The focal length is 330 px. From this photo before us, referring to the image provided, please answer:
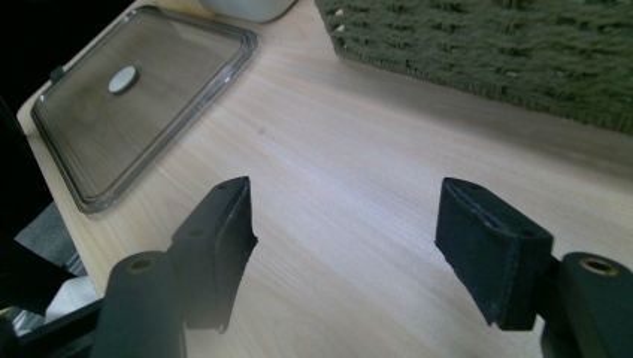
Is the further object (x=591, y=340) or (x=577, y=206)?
(x=577, y=206)

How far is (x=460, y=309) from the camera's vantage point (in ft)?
0.419

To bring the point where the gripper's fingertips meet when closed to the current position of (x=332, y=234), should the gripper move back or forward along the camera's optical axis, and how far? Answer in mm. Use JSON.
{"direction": "forward", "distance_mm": 53}

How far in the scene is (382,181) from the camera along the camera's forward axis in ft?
0.558

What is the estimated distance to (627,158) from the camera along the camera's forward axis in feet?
0.430

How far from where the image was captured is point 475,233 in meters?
0.078

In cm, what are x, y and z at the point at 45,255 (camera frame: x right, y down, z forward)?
(-110.0, 31.8, 130.8)

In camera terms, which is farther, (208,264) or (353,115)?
(353,115)

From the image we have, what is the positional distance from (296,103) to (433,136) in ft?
0.324

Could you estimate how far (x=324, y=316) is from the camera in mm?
147

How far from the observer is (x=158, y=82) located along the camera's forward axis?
0.318 meters

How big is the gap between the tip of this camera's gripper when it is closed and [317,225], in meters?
0.063

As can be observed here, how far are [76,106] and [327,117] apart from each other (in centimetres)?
32.4

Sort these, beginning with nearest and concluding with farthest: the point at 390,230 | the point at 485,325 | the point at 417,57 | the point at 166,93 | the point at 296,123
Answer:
the point at 485,325
the point at 390,230
the point at 417,57
the point at 296,123
the point at 166,93

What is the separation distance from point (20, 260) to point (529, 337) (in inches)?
21.33

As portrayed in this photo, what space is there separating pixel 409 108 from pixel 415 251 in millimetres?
85

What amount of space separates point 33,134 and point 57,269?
201mm

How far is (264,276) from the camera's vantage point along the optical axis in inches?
6.64

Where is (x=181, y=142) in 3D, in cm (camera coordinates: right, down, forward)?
(-10.6, -2.8, 25.6)

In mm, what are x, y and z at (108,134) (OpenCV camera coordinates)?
(-197, -41, 305)

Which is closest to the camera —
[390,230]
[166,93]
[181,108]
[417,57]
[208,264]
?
[208,264]

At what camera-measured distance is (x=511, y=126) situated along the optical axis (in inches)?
6.20

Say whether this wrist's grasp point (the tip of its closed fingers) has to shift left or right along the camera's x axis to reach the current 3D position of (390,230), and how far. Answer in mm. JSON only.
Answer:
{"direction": "right", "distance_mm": 27}

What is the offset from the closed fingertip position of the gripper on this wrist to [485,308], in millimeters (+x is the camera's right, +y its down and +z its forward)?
(32, 24, -36)

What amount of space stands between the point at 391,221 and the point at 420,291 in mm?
35

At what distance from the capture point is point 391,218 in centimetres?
15.8

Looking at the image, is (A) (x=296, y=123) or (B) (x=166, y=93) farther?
(B) (x=166, y=93)
